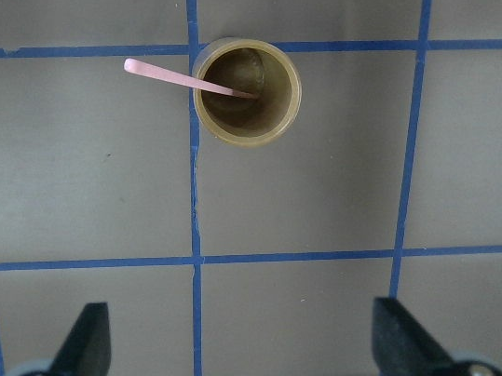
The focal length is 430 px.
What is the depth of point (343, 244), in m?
0.50
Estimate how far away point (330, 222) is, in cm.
49.3
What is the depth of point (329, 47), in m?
0.44
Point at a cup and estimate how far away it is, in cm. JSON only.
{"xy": [251, 66], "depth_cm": 42.8}
